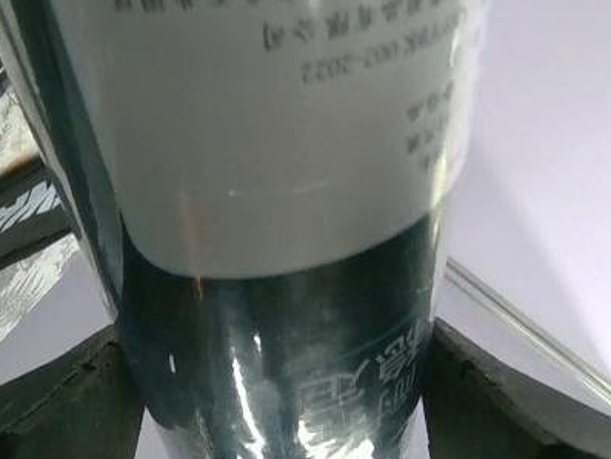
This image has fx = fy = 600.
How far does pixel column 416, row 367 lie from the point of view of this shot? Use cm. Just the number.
11.0
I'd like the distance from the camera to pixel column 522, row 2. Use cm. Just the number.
66.4
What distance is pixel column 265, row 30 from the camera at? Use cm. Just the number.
5.6
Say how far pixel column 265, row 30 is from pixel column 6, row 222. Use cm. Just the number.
55.0
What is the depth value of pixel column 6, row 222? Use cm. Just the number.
53.6
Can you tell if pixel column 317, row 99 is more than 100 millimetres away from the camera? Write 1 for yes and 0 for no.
0
